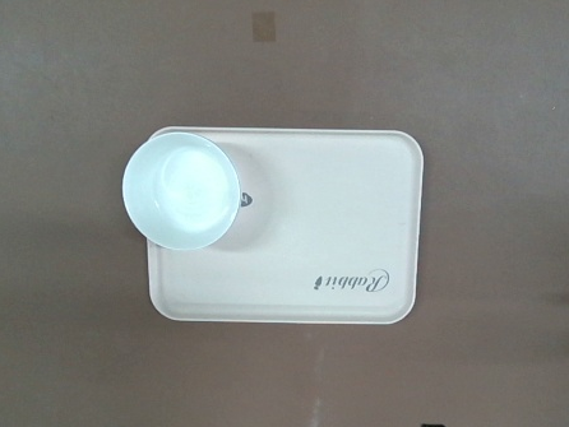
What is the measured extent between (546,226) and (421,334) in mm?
190

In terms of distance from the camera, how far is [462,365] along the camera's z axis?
575 millimetres

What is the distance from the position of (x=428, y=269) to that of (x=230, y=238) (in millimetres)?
231

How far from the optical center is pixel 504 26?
52.5 centimetres

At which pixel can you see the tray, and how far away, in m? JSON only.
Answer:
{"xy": [329, 217], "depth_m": 0.560}

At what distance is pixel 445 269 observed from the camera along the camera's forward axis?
561 millimetres

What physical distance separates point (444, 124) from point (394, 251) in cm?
15.1

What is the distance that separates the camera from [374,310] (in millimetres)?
569

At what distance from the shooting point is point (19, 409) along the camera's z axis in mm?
611

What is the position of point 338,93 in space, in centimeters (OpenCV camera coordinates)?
(5.9, -12.9, 54.3)

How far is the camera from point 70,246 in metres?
0.580

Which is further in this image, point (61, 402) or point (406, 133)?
point (61, 402)

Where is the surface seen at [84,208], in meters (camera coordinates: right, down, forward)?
(-0.227, -0.005, 0.573)

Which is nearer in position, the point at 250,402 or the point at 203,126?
the point at 203,126

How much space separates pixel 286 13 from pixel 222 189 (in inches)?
7.76

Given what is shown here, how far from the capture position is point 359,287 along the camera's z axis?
56.7 cm

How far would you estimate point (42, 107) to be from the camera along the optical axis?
56.1cm
